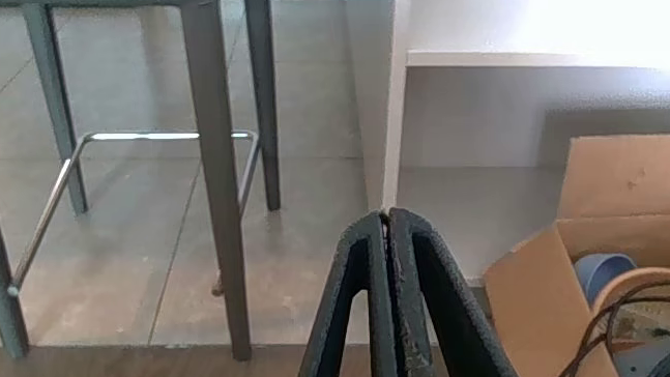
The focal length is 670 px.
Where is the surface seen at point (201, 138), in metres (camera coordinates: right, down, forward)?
(-0.166, -0.061, 0.845)

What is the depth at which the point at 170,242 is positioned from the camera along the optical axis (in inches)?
51.02

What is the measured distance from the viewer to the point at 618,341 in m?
0.815

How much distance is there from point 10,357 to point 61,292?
0.529 feet

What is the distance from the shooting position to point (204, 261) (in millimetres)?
1245

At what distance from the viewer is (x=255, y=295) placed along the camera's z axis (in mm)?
1162

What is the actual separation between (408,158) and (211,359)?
21.45 inches

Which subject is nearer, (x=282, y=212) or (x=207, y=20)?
(x=207, y=20)

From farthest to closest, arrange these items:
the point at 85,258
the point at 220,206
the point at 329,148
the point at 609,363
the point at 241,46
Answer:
the point at 241,46 > the point at 329,148 > the point at 85,258 > the point at 220,206 > the point at 609,363

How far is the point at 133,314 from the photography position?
1.118 metres

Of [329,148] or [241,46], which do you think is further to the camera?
[241,46]

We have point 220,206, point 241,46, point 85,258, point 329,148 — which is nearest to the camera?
point 220,206

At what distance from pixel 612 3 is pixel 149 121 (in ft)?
3.811

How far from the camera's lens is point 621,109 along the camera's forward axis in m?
1.238

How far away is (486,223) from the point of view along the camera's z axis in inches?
44.61

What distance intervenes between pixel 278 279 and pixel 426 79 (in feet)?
1.470

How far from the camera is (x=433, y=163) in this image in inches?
51.57

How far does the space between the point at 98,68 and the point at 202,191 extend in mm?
809

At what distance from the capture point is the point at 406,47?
81.8 cm

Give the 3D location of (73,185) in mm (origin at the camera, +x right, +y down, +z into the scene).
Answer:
(-528, -3, 1357)

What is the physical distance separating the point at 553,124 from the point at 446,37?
0.486m

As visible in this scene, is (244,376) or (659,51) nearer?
(659,51)

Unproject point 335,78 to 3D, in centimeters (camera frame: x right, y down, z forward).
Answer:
(0.1, -31.5, 198.1)
